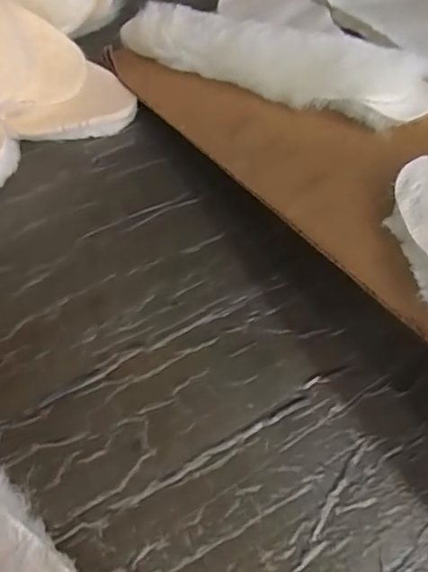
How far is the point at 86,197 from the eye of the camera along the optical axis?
1.397 feet

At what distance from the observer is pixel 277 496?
0.33 metres

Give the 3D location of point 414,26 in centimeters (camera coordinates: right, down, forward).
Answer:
(17.2, -22.3, 43.7)

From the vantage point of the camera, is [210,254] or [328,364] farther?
[210,254]

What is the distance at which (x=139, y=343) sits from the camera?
370 millimetres

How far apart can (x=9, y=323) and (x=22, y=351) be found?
24 mm

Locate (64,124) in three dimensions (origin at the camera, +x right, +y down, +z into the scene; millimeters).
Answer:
(-126, -136, 439)

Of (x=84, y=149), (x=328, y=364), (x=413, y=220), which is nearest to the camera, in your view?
(x=413, y=220)

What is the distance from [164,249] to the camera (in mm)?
404

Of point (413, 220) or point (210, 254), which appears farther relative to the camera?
point (210, 254)

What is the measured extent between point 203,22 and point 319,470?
0.36 metres

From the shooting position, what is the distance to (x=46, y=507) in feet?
1.04

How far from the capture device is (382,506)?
32.2 centimetres

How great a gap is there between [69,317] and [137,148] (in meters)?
0.16

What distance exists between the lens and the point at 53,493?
1.054 feet

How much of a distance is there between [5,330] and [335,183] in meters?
0.24

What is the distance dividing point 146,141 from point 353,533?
328 millimetres

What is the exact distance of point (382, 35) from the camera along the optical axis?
42.7 cm

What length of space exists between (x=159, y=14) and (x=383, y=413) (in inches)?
14.36

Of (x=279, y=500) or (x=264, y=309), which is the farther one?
(x=264, y=309)

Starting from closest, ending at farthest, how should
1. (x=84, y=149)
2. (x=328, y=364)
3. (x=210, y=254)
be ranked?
(x=328, y=364) < (x=210, y=254) < (x=84, y=149)

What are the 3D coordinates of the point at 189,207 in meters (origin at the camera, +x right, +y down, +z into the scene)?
(-0.020, -0.063, 0.423)

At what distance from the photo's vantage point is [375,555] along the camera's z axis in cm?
31.1
